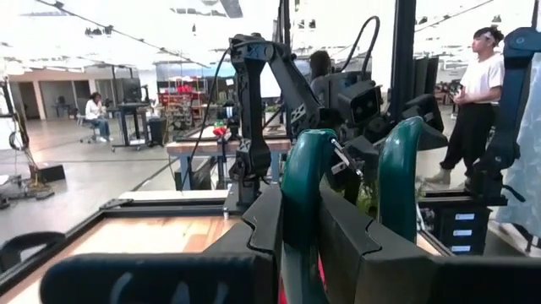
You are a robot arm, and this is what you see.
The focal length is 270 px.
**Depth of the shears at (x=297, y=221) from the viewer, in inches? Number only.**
3.6

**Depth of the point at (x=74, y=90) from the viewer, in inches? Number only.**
200.9

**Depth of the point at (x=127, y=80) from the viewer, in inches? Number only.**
195.2

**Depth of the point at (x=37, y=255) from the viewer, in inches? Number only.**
19.9

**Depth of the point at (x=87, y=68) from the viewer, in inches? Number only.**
194.9

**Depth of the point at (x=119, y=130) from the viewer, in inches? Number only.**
213.5

